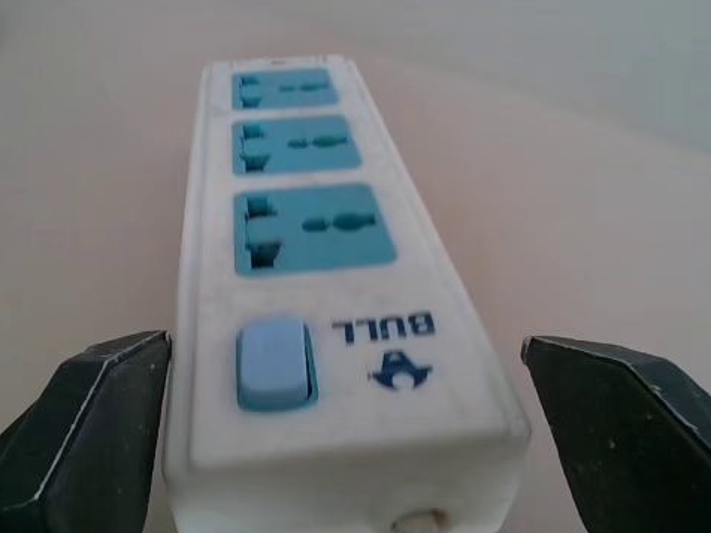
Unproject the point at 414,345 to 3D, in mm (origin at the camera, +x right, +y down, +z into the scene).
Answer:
(9, 13, 95)

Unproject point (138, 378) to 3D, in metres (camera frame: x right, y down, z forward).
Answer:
(-0.033, 0.017, 0.086)

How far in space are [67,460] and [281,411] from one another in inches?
1.25

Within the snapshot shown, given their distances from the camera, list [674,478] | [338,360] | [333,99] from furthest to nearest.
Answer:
[333,99], [338,360], [674,478]

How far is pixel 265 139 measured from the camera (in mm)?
156

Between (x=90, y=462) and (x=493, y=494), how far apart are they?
2.31 inches

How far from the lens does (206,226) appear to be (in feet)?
0.399

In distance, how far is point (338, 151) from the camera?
0.503 ft

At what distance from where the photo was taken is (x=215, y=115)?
0.548 feet

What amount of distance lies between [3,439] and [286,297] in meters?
0.052

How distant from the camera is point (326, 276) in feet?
0.358

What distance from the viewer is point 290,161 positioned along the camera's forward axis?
147 mm

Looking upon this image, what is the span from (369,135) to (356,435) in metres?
0.098

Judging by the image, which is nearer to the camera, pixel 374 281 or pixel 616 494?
pixel 616 494

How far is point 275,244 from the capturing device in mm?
118

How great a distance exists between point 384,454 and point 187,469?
2.9cm

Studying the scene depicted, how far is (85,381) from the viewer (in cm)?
7.4

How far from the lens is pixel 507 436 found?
0.085m

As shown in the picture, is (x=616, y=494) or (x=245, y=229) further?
(x=245, y=229)

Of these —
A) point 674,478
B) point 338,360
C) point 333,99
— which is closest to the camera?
point 674,478

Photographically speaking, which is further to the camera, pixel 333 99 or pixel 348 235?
pixel 333 99

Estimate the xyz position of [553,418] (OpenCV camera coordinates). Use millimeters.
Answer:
(34, 26, 103)
